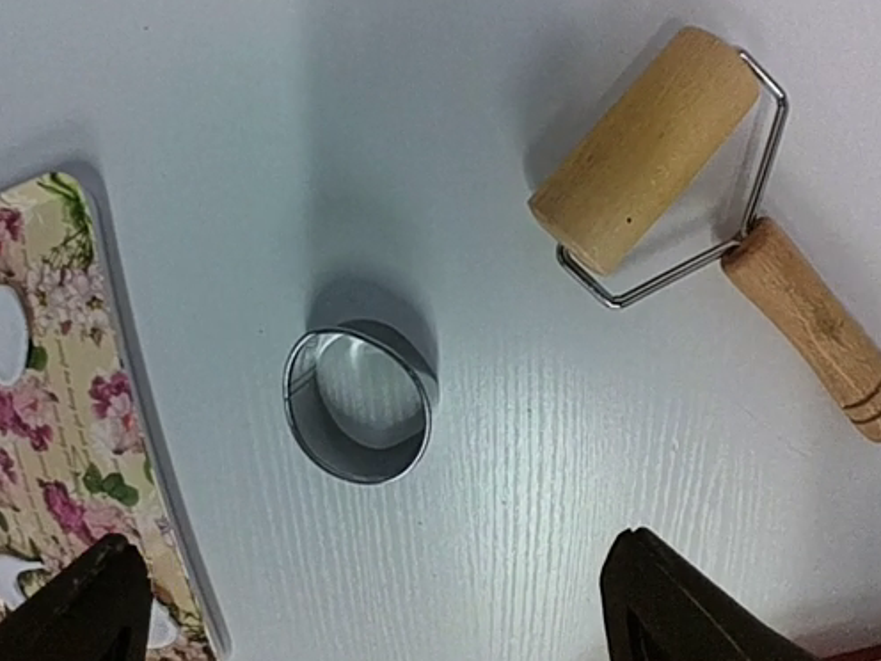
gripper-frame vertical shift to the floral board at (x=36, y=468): 15.7cm down
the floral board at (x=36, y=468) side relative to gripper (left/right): left
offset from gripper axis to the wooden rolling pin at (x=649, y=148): 8.9cm right / 3.6cm up
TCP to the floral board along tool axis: 15.9cm
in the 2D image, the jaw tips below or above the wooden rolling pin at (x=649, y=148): below
